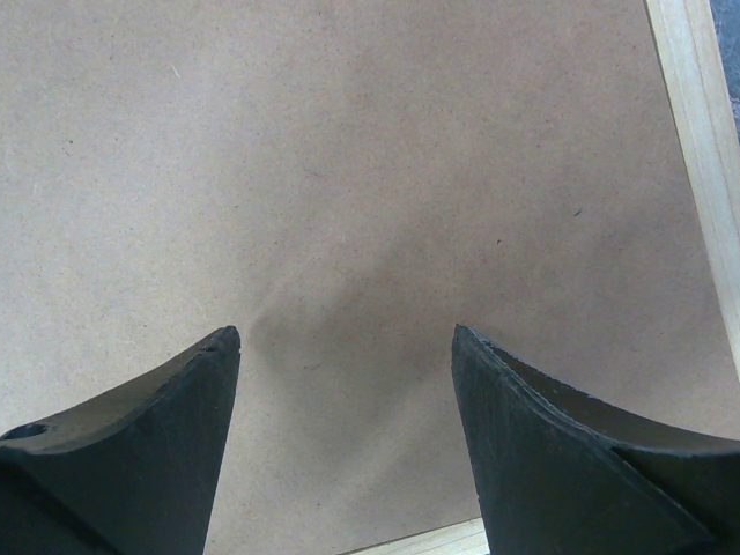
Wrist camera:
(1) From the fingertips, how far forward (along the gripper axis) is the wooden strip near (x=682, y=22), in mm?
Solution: 64
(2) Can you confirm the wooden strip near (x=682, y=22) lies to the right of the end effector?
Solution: yes
